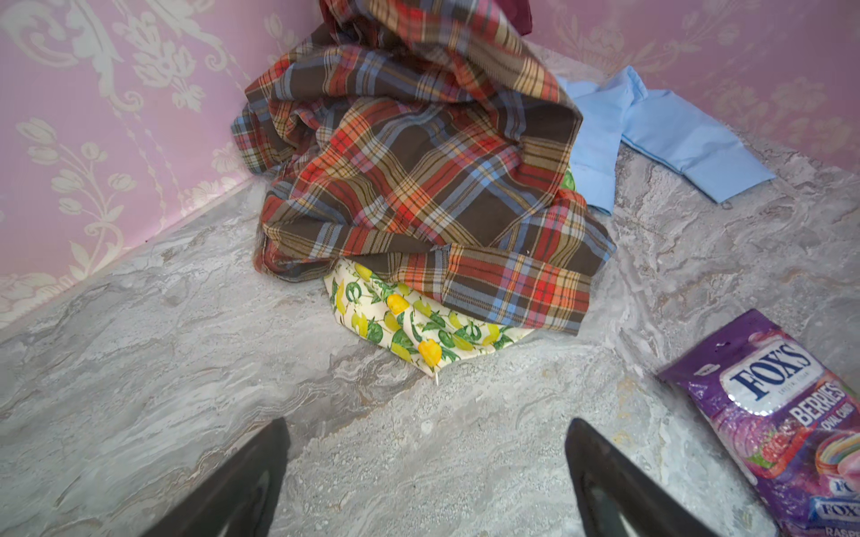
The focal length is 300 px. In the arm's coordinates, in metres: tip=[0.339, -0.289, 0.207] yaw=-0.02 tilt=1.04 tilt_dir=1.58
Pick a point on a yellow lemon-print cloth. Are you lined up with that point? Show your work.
Yellow lemon-print cloth: pixel (389, 314)
Spot straight below the gripper: (438, 458)
Offset right in the picture: about -0.043 m
Offset up in the picture: about 0.115 m
Picture right, in the arm's axes = (cos(yaw), sin(yaw)) = (cos(-0.02), sin(-0.02)) = (1.000, -0.020)
Picture up, in the arm's axes = (-sin(yaw), cos(yaw)) = (0.020, 1.000)
Move = offset right * picture right + offset up * picture up = -0.043 * (1.000, -0.020) + 0.115 * (0.020, 1.000) = (-0.041, 0.116) m
Target = tip + move = (0.339, -0.289) + (-0.041, 0.116) = (0.298, -0.173) m
Length of the move = sqrt((-0.041)^2 + 0.116^2) = 0.123 m
Lined up (within 0.02 m)? 0.123 >= 0.02, so no
